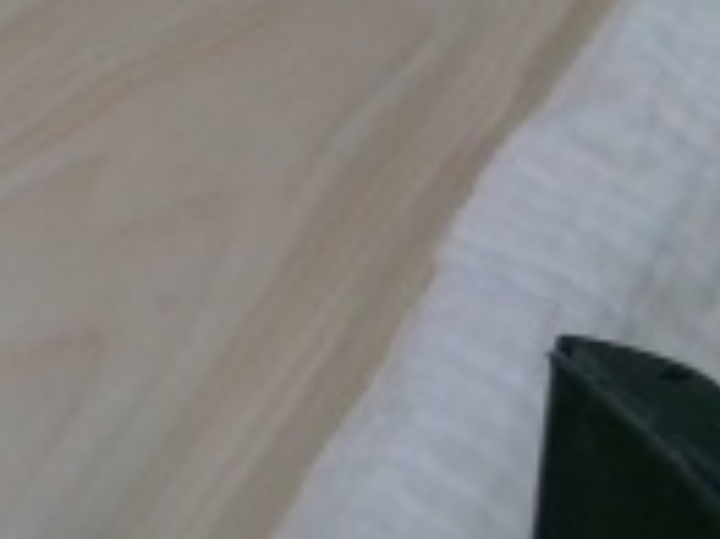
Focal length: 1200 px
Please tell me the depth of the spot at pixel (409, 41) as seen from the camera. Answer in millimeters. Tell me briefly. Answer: Relative to the camera, the spot at pixel (409, 41) sits at a depth of 256 millimeters.
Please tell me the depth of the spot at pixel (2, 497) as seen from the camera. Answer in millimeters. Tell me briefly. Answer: Relative to the camera, the spot at pixel (2, 497) sits at a depth of 161 millimeters.
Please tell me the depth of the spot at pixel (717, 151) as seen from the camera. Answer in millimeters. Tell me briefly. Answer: Relative to the camera, the spot at pixel (717, 151) sits at a depth of 245 millimeters.
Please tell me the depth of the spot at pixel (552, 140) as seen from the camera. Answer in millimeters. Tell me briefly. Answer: Relative to the camera, the spot at pixel (552, 140) sits at a depth of 232 millimeters.
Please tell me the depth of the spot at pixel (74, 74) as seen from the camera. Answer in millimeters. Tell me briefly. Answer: Relative to the camera, the spot at pixel (74, 74) sits at a depth of 217 millimeters.
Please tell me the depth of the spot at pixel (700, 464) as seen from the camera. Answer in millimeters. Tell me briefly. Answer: Relative to the camera, the spot at pixel (700, 464) sits at a depth of 84 millimeters.
